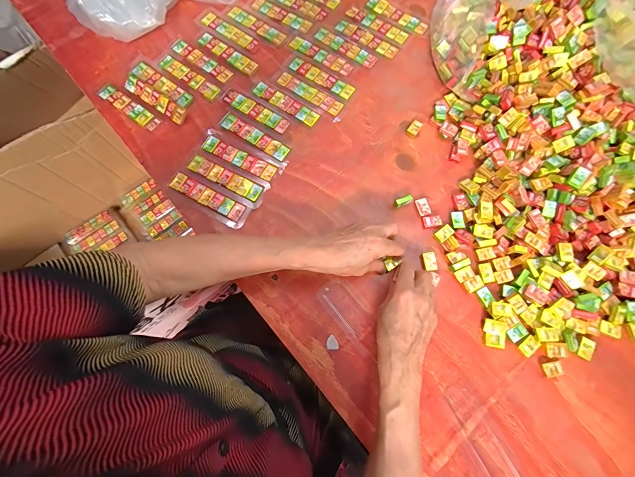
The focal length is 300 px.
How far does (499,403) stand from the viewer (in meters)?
0.37

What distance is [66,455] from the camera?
0.17m

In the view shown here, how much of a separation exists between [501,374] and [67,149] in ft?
2.83

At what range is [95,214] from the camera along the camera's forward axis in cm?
78.7

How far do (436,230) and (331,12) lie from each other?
0.44m

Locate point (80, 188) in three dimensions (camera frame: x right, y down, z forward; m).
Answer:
(-0.563, -0.119, 0.706)

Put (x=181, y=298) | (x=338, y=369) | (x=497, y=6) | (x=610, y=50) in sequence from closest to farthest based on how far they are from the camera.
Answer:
(x=338, y=369) < (x=610, y=50) < (x=497, y=6) < (x=181, y=298)

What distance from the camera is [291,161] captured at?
46.3 cm

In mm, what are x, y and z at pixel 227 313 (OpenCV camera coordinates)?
(-158, 130, 520)

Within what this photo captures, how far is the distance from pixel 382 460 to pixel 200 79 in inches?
23.03

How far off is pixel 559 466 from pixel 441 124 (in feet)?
1.56

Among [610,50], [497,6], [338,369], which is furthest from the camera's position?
[497,6]

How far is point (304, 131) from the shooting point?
47.7 centimetres

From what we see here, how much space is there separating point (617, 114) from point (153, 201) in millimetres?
947

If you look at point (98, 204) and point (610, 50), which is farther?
point (98, 204)

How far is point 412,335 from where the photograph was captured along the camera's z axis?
13.01 inches

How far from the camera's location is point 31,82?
2.738 feet

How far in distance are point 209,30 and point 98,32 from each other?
0.19 metres

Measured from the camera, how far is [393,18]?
53.3cm

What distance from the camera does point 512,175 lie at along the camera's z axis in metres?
0.42

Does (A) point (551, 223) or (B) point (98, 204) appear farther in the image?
(B) point (98, 204)

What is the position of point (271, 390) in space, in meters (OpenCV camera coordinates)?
(-0.060, 0.201, 0.395)

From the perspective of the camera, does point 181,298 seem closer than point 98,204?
Yes
